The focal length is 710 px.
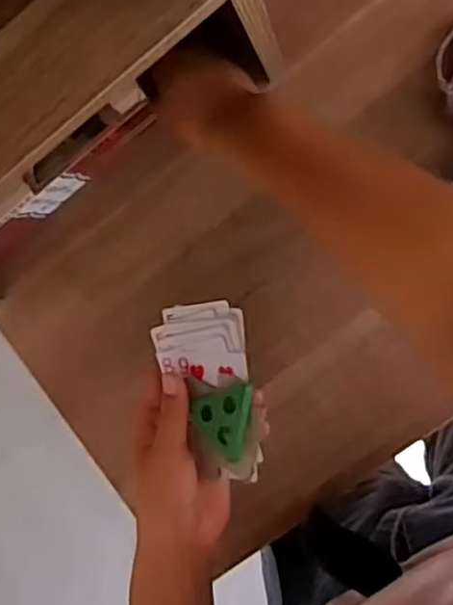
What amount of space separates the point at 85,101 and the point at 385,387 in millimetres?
349

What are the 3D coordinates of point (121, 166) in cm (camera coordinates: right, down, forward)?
(-8.6, -11.3, 57.3)

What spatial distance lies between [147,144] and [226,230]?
0.10 meters

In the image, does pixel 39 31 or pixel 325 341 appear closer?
pixel 39 31

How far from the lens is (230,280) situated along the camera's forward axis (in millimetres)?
571

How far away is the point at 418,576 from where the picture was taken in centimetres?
41.5

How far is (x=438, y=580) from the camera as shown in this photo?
409 millimetres

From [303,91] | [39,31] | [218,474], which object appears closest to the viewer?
[39,31]

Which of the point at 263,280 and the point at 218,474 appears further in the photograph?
the point at 263,280

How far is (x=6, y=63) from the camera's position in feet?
1.12

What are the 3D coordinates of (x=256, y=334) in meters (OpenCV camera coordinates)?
(0.024, 0.025, 0.573)

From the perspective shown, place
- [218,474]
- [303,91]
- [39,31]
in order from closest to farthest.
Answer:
[39,31]
[218,474]
[303,91]

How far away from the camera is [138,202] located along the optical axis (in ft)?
1.90

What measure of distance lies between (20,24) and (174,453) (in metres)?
0.28

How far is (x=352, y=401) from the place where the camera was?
1.905ft

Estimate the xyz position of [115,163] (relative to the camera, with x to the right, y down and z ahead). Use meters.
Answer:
(-0.091, -0.115, 0.573)

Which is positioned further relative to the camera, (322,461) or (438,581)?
(322,461)

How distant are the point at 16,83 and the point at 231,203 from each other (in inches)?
9.90

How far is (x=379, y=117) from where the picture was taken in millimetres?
539

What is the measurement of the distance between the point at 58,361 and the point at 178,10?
364 mm

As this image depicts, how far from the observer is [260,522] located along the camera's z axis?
0.59 meters

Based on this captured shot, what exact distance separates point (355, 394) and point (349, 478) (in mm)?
69

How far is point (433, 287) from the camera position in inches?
12.53
